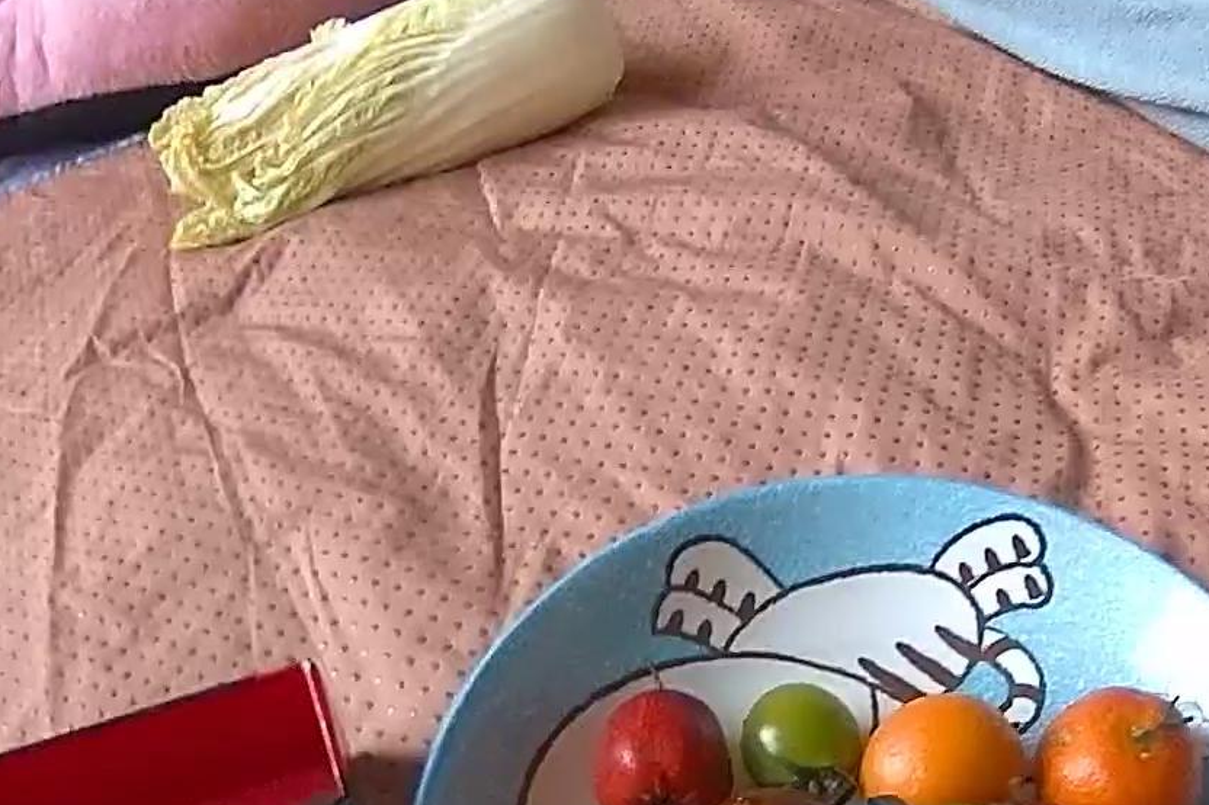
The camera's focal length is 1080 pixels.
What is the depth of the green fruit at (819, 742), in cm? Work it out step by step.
Actual span ≈ 2.6 cm
Edges: (745, 723), (861, 754)
Span in the image = √((861 − 745)² + (754 − 723)²) = 120 px
Distance from the camera = focal length × actual span / span in the image = 1080 × 2.6 / 120 = 23.4 cm
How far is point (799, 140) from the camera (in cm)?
40.5
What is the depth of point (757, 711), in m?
0.234
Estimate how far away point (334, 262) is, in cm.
39.4
